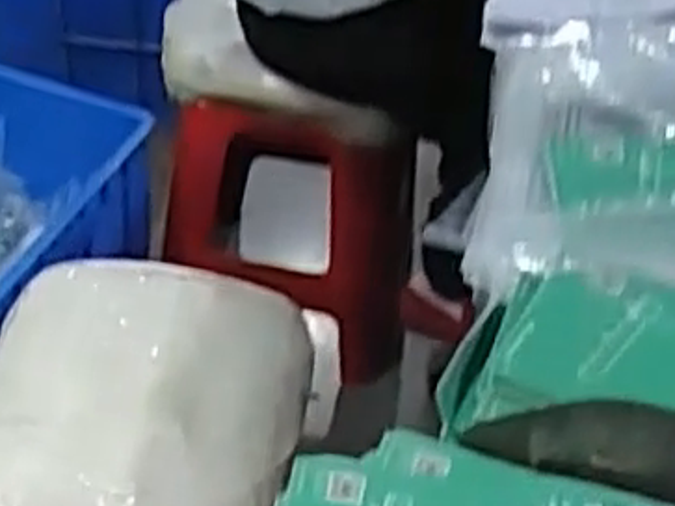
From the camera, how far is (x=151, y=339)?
3.966ft

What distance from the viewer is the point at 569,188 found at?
0.941m

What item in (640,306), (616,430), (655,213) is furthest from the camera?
(655,213)

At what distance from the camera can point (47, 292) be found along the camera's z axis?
126.3 cm

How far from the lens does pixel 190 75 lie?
5.444ft

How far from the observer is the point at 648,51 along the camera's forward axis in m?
1.090

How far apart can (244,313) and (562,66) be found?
0.386 meters

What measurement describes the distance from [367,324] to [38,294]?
0.677 m

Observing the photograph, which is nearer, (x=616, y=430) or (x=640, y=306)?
(x=616, y=430)

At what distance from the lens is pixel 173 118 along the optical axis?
1740mm

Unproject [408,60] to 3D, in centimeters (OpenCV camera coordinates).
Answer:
(8.1, -22.7, 151.9)

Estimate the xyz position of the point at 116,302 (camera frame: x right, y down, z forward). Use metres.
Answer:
(-0.224, 0.050, 1.250)

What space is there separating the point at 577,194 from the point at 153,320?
47.2cm

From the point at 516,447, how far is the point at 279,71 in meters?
0.964

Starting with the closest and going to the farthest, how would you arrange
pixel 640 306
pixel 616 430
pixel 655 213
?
pixel 616 430 < pixel 640 306 < pixel 655 213

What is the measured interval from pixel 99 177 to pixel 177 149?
17.2 centimetres

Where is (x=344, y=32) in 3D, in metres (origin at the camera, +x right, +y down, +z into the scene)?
(0.006, -0.257, 1.497)

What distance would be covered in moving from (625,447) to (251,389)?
0.559m

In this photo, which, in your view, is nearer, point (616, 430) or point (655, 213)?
point (616, 430)

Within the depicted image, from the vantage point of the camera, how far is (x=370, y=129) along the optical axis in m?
1.646

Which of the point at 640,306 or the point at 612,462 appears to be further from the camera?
the point at 640,306

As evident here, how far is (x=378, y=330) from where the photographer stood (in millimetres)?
1846

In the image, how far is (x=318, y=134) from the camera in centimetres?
166.4
